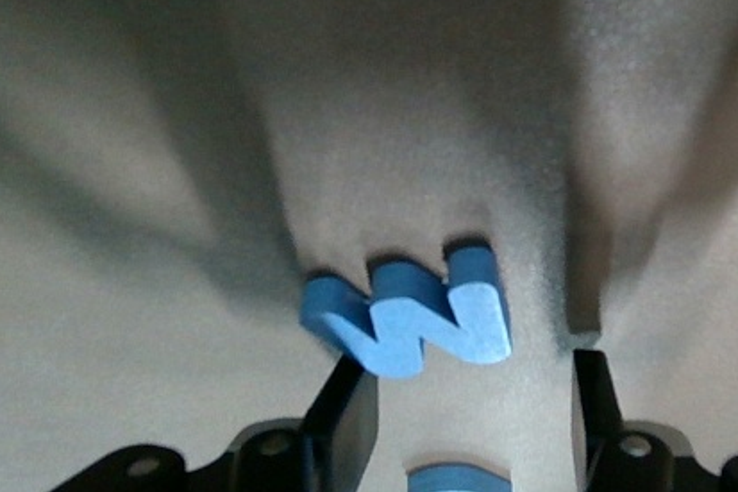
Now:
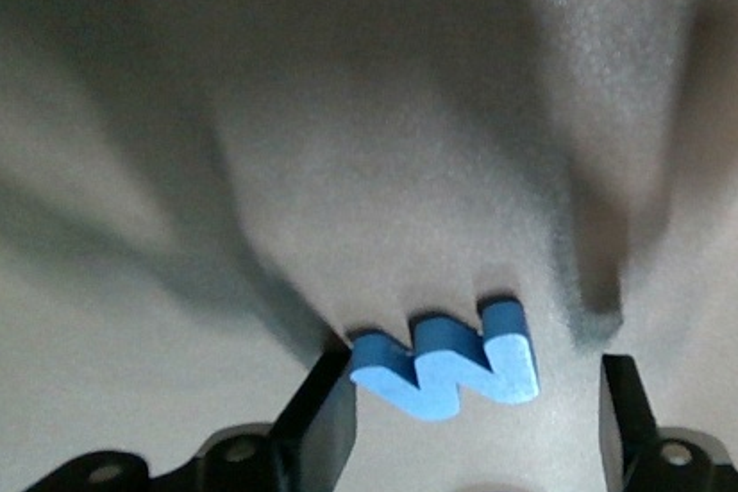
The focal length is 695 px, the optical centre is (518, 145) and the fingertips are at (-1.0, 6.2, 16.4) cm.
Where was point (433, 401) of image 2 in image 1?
[394, 356]
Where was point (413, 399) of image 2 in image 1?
[371, 353]
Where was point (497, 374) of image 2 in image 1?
[464, 329]
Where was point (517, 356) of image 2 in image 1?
[485, 309]
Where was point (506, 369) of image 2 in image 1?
[474, 324]
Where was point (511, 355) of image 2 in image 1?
[479, 307]
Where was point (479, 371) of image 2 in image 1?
[444, 324]
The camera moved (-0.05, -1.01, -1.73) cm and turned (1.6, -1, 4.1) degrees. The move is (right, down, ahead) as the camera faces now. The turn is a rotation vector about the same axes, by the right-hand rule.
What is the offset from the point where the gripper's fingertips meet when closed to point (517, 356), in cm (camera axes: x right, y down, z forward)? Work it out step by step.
Same point in image 1: (485, 309)
Lens distortion: small
With the camera's turn undone = (485, 309) rotated by (-1.6, 1, -4.1) degrees = (510, 331)
Shift in y = 331 - 356 = -25 px
Pixels from centre = 331 - 145 = 186 px
Depth = (focal length · move down - pixels from centre · move ahead) / shift = (695 · (-1.01) - 186 · (-1.73)) / (-25) = (-701.95 - (-321.78)) / (-25) = -380.17 / (-25) = 15.2 cm
Right of the camera = (x - centre x) · depth / focal length = (517 - 518) · 15.2 / 695 = 0.0 cm
Down from the camera = (y - centre y) · depth / focal length = (356 - 145) · 15.2 / 695 = 4.6 cm
From the fingertips = (right, down, depth) - fingertips = (0.0, 4.6, 15.2) - (-1.0, 6.2, 16.4) = (1.0, -1.6, -1.2) cm
Is that point where the fingertips would close? maybe
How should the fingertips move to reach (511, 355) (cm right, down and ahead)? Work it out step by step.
Same point in image 1: (479, 307)
Lens distortion: small
With the camera's turn undone = (479, 307) rotated by (-1.6, 1, -4.1) degrees = (503, 329)
Shift in y = 329 - 355 = -26 px
Pixels from centre = 329 - 145 = 184 px
Depth = (focal length · move down - pixels from centre · move ahead) / shift = (695 · (-1.01) - 184 · (-1.73)) / (-26) = (-701.95 - (-318.32)) / (-26) = -383.63 / (-26) = 14.8 cm
Right of the camera = (x - centre x) · depth / focal length = (511 - 518) · 14.8 / 695 = -0.1 cm
Down from the camera = (y - centre y) · depth / focal length = (355 - 145) · 14.8 / 695 = 4.5 cm
From the fingertips = (right, down, depth) - fingertips = (-0.1, 4.5, 14.8) - (-1.0, 6.2, 16.4) = (0.9, -1.7, -1.6) cm
Is that point where the fingertips would close? no
